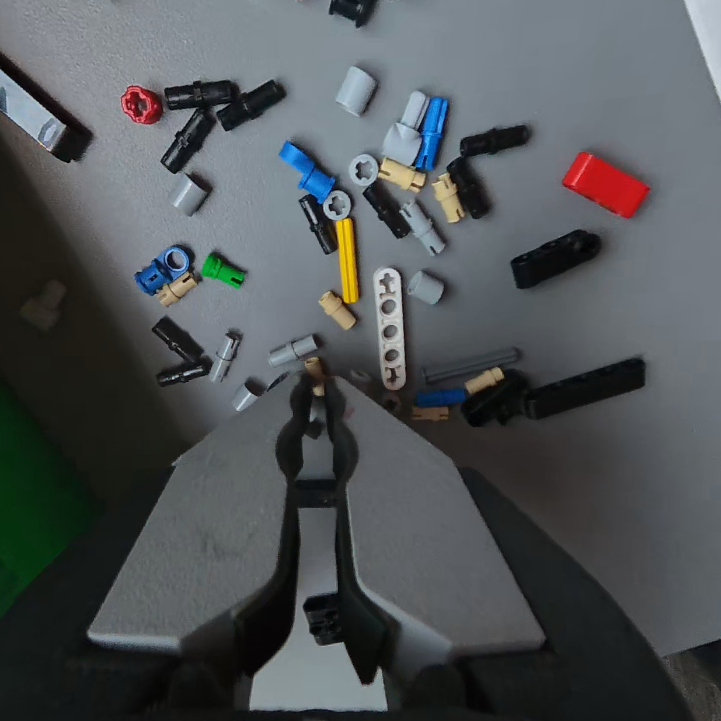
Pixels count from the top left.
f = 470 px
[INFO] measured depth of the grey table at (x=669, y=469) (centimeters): 19.0
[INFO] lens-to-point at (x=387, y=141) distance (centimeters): 12.9
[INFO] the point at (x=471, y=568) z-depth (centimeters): 7.2
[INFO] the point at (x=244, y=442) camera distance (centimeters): 9.9
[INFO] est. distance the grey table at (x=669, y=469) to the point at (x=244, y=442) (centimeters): 17.3
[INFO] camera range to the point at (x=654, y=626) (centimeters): 22.8
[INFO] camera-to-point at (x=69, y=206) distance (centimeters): 12.8
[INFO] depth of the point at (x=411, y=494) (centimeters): 8.7
